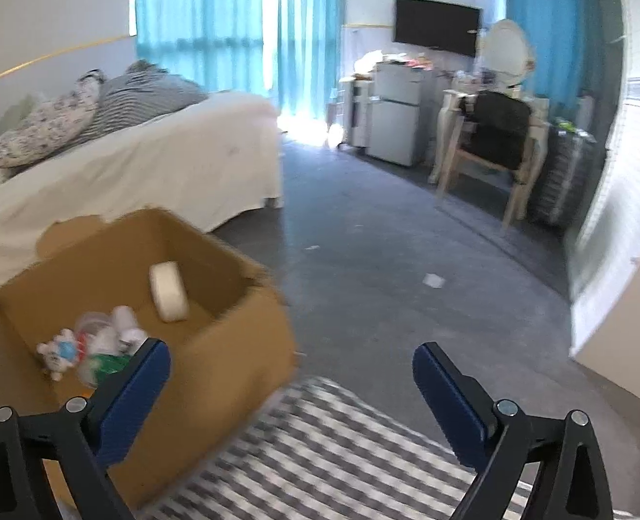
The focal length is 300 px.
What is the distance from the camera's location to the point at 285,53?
275.7 cm

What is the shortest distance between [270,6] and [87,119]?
277.1 cm

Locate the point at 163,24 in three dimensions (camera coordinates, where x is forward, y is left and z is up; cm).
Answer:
(174.6, 129.1, 205.4)

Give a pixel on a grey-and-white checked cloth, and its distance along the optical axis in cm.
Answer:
(332, 461), 22.7 cm

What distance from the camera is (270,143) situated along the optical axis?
132.7cm

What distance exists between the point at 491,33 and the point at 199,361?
2547 mm

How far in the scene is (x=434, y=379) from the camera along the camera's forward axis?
90 millimetres

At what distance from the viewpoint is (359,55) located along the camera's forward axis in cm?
230.6

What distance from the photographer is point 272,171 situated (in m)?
1.416

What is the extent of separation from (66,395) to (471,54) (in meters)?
2.697

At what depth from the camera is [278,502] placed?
7.58 inches

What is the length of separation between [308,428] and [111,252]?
1.068 feet

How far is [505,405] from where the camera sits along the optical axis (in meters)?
0.066

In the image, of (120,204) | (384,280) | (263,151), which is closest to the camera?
(120,204)

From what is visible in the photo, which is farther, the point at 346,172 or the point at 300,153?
the point at 300,153

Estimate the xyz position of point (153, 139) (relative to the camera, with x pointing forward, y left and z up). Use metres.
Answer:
(0.874, 0.574, 0.424)

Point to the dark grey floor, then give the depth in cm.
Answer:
(371, 260), 130.8 cm

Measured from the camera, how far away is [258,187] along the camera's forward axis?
1.387 metres

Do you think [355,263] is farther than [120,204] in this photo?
Yes
